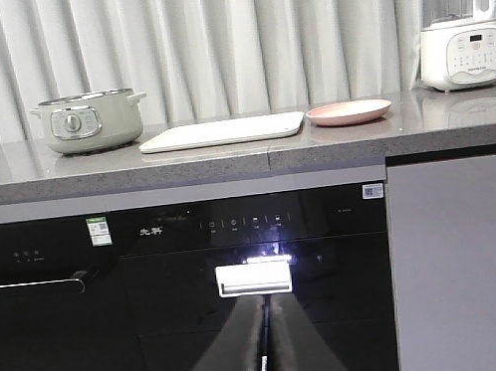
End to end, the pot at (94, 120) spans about twenty-three centimetres.
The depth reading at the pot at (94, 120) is one hundred twenty centimetres.
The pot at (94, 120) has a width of fourteen centimetres.
